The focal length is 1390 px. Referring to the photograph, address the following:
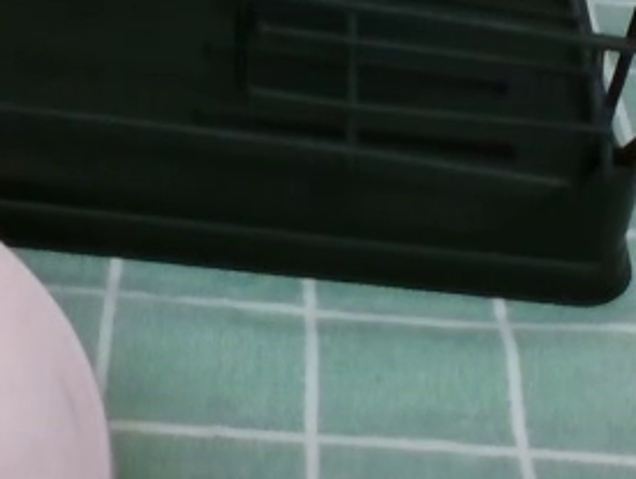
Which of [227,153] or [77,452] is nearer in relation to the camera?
[77,452]

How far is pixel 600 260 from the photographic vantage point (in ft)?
1.144

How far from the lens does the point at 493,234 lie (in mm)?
350

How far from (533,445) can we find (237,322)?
7.4 cm

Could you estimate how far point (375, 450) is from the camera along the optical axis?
1.014 feet

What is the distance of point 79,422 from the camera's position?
11.08 inches

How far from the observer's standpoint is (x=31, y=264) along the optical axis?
0.337m

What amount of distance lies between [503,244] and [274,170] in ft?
0.200

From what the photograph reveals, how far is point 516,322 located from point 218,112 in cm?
9.8

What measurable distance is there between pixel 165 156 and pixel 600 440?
5.04 inches

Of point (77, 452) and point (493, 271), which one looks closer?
point (77, 452)

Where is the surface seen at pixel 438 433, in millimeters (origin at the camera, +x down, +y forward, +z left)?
(44, 315, -27)

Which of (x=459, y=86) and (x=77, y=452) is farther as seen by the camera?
(x=459, y=86)

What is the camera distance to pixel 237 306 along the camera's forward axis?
33.4 cm

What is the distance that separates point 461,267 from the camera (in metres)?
0.346

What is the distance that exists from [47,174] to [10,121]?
20mm

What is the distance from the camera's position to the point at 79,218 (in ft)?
1.121

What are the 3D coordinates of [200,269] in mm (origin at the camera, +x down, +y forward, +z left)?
(7, 342, 29)

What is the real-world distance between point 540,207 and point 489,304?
0.099ft

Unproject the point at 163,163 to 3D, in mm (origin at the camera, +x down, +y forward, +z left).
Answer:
(-19, 354, 39)

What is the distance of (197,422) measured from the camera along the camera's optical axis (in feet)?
1.011
